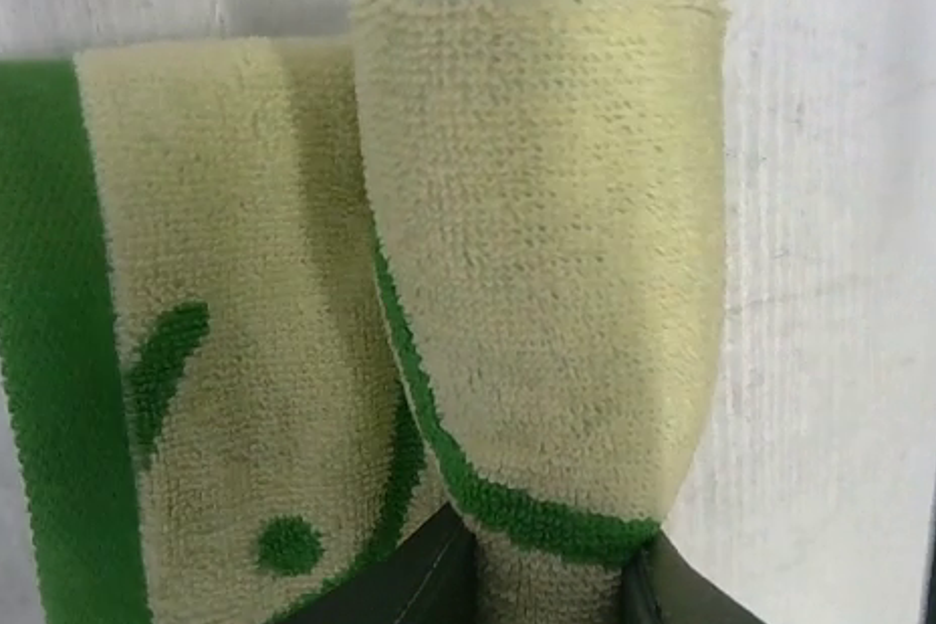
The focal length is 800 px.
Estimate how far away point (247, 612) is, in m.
0.134
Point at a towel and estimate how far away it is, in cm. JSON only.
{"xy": [323, 289], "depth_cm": 12.3}
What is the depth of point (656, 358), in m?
0.110
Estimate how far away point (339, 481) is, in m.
0.134
